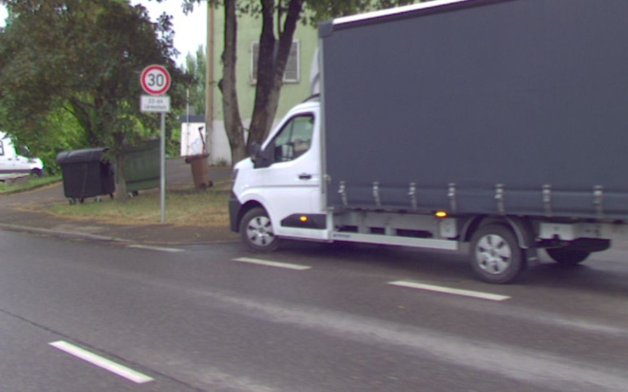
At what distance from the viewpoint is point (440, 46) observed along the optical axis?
8.83 metres

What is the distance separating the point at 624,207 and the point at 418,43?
10.1 ft

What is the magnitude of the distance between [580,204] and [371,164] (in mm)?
2883

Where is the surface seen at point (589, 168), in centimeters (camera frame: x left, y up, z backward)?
(-280, 27, -765)

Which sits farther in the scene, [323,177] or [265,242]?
[265,242]

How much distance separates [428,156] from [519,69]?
1507 millimetres

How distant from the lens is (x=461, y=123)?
8689mm

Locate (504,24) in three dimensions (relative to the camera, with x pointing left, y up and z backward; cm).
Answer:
(-209, 183, -820)

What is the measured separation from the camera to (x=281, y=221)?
11.3 m

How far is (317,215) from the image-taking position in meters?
10.7

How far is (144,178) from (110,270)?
390 inches

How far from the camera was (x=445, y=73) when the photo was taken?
8.82 m

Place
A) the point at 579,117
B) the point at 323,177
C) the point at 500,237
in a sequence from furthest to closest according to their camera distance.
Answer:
the point at 323,177 > the point at 500,237 > the point at 579,117

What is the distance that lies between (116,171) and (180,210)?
3270mm

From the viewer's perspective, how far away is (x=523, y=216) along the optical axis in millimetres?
8476

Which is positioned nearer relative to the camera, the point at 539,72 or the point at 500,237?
the point at 539,72

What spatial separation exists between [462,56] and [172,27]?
1343 centimetres

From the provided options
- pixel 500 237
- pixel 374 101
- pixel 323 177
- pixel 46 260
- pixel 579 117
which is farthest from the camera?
pixel 46 260

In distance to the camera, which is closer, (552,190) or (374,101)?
(552,190)

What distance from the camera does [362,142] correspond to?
9.73 meters

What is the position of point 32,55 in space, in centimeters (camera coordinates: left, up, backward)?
(626, 305, -1696)

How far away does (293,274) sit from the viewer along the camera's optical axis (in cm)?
945

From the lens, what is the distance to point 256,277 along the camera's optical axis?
11.6 metres
